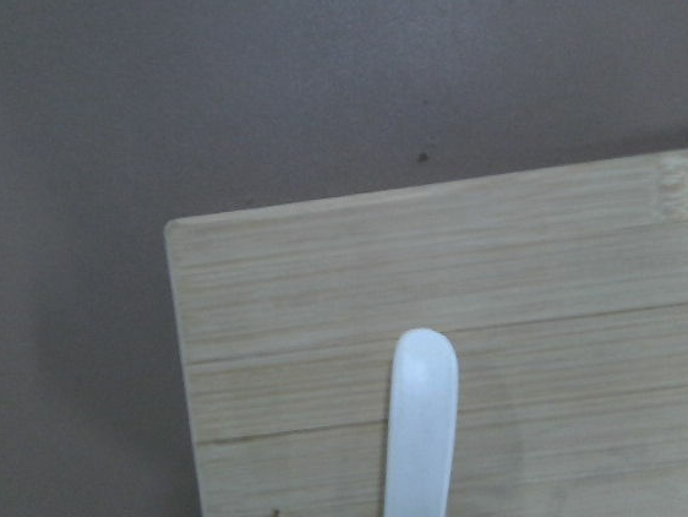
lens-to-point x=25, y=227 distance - 17.4 cm
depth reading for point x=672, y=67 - 17.2 cm
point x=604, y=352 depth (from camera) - 15.8 cm
